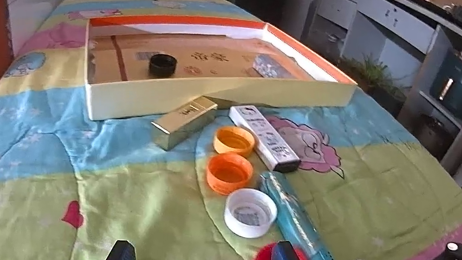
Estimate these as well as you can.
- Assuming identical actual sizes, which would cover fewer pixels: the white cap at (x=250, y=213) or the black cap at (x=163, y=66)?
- The black cap
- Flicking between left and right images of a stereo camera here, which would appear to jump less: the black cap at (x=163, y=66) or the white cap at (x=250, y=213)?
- The black cap
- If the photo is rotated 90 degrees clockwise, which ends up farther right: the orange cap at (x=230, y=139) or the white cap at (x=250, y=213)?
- The orange cap
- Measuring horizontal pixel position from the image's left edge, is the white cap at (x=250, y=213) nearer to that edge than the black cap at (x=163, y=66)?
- No
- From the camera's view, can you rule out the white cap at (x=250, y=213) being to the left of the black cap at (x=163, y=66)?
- Yes
